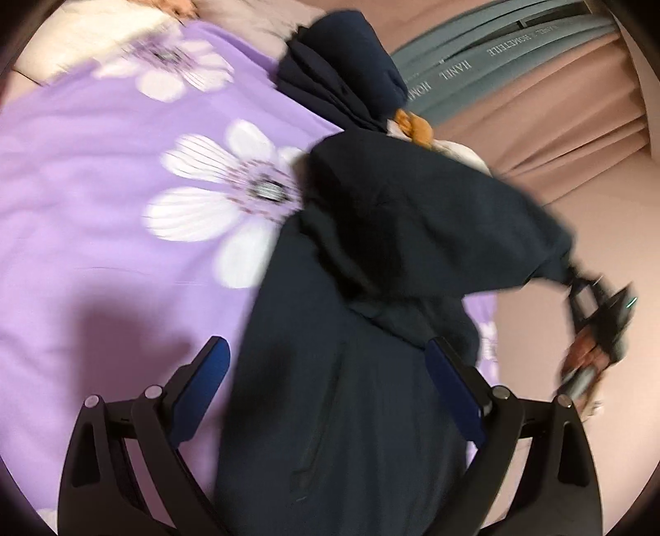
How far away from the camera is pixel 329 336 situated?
25.4cm

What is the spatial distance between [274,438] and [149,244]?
182mm

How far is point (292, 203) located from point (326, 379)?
0.207m

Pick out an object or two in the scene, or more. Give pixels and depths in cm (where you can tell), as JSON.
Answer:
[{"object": "purple flowered sheet", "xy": [103, 186]}, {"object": "dark navy jacket", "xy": [351, 371], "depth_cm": 25.5}]

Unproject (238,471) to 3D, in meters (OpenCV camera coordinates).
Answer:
(-0.068, 0.152, 0.131)

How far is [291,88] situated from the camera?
1.299 ft

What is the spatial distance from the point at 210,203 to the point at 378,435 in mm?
309

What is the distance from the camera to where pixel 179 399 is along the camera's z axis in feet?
0.200

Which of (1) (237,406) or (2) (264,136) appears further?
(2) (264,136)

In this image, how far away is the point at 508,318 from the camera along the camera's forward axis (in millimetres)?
1078

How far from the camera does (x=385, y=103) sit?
0.446 metres

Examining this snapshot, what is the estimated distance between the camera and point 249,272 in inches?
8.72

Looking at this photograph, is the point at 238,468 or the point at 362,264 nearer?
the point at 238,468

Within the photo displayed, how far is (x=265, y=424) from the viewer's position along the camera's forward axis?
16.6 cm

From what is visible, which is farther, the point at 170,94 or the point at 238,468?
the point at 170,94

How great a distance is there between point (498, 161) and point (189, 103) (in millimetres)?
1489

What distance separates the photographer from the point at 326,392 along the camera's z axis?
221 millimetres

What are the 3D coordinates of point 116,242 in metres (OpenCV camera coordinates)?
(-0.159, -0.018, 0.136)
